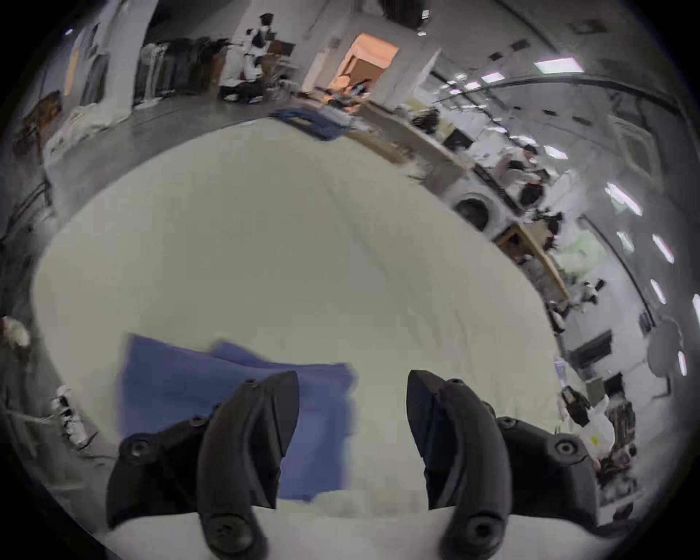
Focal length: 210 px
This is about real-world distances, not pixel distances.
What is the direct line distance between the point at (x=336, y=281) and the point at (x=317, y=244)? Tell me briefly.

roughly 0.075m

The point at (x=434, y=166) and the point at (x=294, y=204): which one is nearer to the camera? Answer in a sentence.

The closer one is the point at (x=294, y=204).

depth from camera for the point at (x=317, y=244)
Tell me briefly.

About 0.347m.

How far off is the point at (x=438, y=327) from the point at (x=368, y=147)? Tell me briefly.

~1.630m

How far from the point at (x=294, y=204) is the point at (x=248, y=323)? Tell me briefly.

roughly 0.252m

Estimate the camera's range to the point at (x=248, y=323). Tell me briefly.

0.219m.

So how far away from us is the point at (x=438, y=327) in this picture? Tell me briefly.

Estimated at 0.384m.

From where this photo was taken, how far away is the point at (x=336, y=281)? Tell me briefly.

0.322m from the camera.

